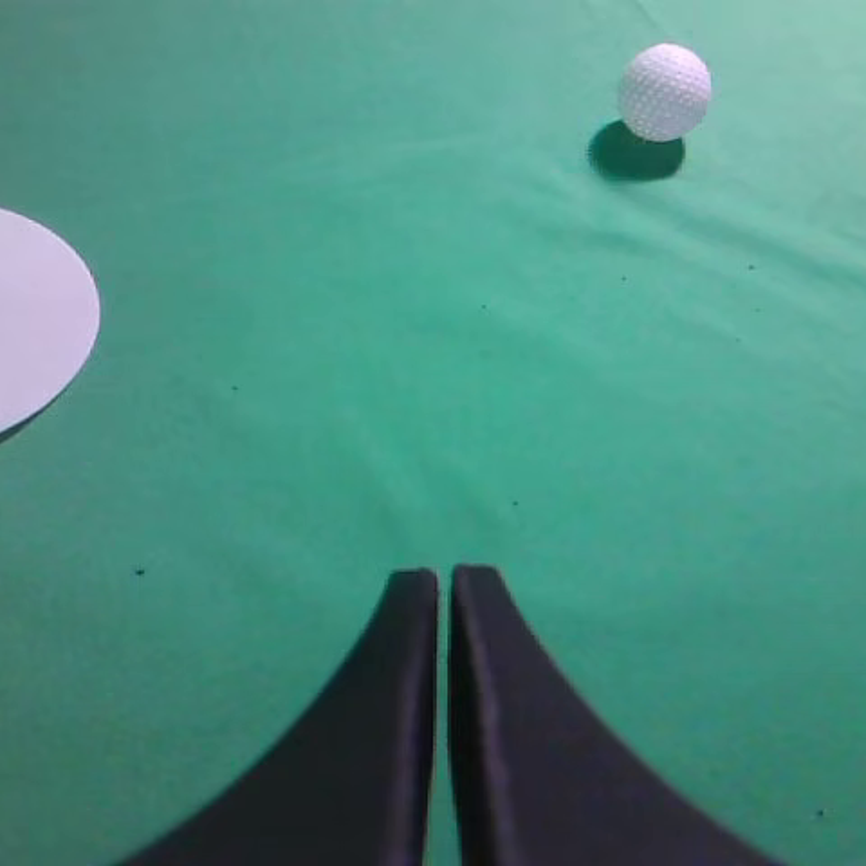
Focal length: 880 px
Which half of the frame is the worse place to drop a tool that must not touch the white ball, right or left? right
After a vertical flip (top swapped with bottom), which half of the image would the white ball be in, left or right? right
